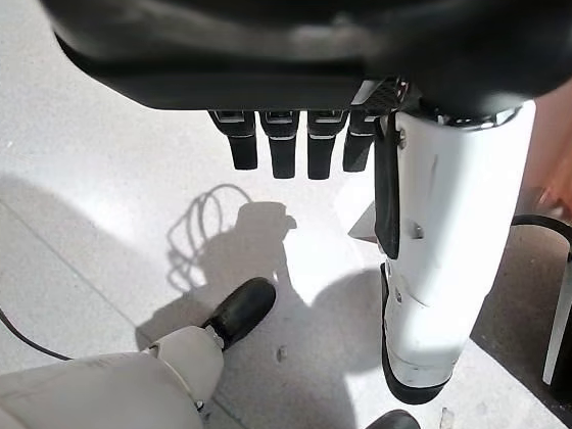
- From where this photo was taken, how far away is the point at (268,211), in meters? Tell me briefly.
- About 0.496 meters.
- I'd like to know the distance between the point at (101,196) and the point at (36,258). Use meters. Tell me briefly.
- 0.112 meters
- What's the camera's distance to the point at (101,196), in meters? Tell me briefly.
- It's roughly 0.483 meters from the lens.
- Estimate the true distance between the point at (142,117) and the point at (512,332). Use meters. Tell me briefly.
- Somewhere around 0.643 meters.
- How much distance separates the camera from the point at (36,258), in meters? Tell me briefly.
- I'd say 0.460 meters.
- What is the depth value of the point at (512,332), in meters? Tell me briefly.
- It's 0.483 meters away.
